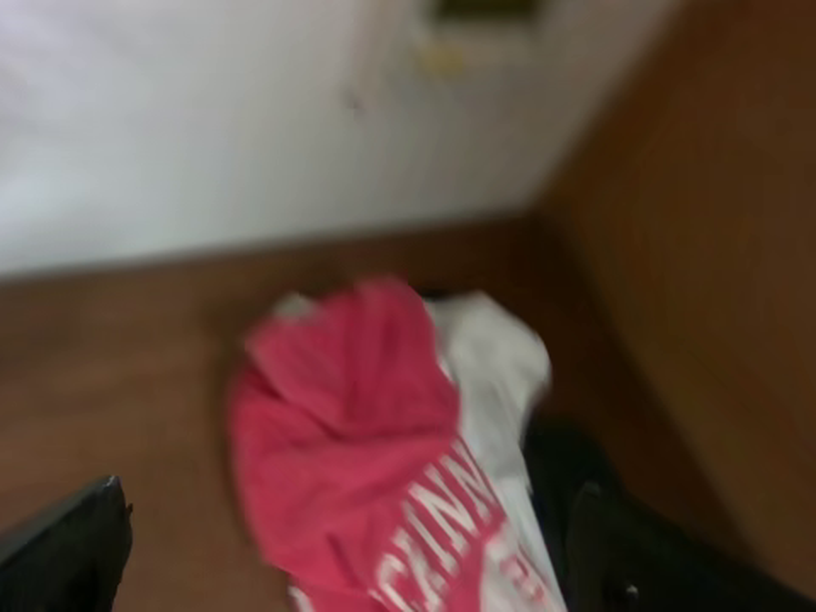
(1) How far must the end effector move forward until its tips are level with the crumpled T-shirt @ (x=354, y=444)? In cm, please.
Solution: 18.1
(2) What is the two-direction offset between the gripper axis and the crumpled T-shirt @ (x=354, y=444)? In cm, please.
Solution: right: 0.2, down: 13.2
